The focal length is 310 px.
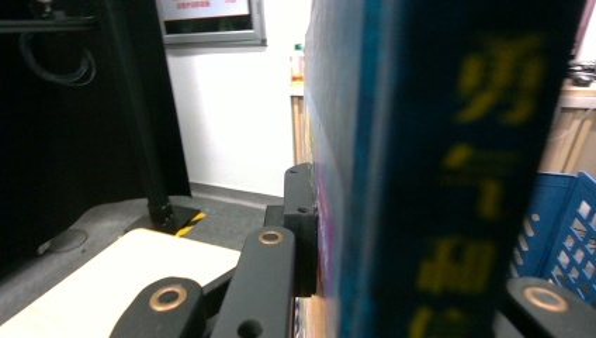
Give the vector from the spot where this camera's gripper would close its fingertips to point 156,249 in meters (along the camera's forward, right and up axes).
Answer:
(0.506, -0.294, -0.158)

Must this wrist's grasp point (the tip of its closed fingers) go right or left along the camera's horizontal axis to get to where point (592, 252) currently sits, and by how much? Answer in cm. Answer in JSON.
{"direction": "right", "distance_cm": 23.3}

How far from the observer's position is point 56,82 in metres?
1.300

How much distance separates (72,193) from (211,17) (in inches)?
44.18

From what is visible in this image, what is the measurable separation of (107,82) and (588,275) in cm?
169.2

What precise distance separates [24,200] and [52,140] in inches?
11.34

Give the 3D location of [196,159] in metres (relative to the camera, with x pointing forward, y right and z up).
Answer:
(1.897, -0.627, 0.057)

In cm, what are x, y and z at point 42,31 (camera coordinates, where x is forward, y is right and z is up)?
(112.9, -94.6, 51.1)

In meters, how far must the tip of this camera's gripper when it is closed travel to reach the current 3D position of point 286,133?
1.510

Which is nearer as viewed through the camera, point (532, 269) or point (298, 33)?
point (532, 269)

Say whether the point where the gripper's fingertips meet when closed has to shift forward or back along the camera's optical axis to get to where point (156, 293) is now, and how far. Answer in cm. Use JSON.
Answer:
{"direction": "back", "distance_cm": 4.9}

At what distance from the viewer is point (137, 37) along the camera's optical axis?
135.2 centimetres

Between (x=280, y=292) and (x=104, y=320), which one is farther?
(x=104, y=320)

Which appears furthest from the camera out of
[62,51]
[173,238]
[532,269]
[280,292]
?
[62,51]

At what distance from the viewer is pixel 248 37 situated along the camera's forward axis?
56.57 inches

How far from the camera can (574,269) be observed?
29.2 centimetres

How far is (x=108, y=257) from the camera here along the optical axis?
23.88 inches

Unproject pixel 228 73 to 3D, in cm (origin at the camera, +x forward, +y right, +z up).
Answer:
(157.1, -35.3, 48.9)

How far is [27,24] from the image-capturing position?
1.084 meters

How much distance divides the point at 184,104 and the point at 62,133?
59.5 cm

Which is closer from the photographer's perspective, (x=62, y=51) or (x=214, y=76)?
(x=62, y=51)

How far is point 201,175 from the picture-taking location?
193.8 cm

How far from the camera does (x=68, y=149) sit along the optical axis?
1462 millimetres

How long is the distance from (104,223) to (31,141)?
0.631 m

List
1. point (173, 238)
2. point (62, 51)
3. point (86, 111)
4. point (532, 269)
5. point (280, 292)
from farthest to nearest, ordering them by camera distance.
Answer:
1. point (86, 111)
2. point (62, 51)
3. point (173, 238)
4. point (532, 269)
5. point (280, 292)

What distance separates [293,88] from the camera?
148.3cm

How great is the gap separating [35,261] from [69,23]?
114.7 centimetres
